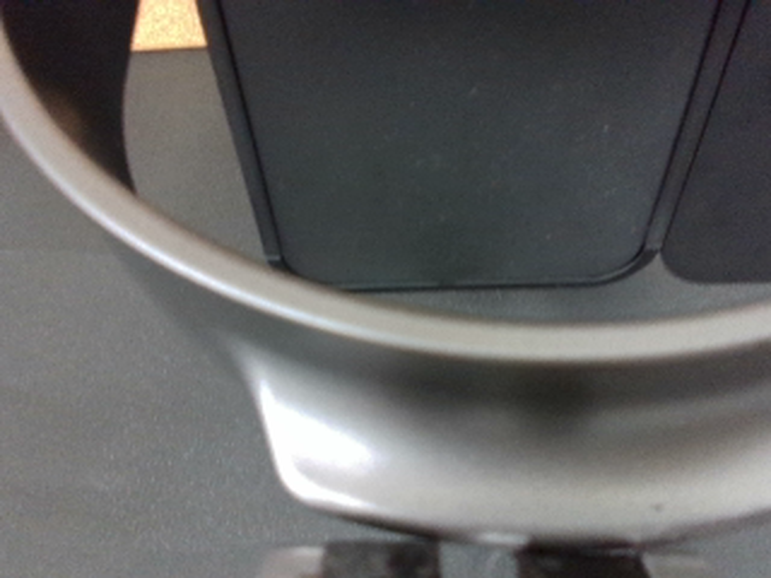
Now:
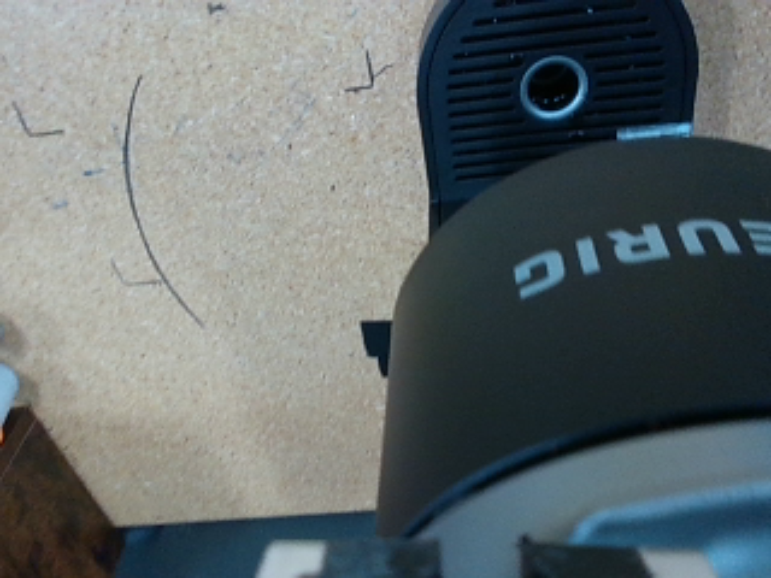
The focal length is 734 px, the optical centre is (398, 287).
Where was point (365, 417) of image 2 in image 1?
out of view
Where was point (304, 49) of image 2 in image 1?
out of view
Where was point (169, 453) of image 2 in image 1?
out of view
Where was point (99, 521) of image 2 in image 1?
out of view
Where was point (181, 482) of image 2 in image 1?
out of view
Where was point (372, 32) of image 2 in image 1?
out of view
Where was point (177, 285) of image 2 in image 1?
out of view
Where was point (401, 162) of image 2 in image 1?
out of view
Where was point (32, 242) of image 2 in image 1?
out of view
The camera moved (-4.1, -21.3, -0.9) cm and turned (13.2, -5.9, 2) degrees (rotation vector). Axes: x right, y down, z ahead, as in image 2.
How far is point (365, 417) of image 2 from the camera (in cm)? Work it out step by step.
Match in image 1: out of view, so can't triangulate
Depth ≈ 49.9 cm
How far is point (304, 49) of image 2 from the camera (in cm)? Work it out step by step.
Match in image 1: out of view, so can't triangulate
Depth ≈ 34.4 cm
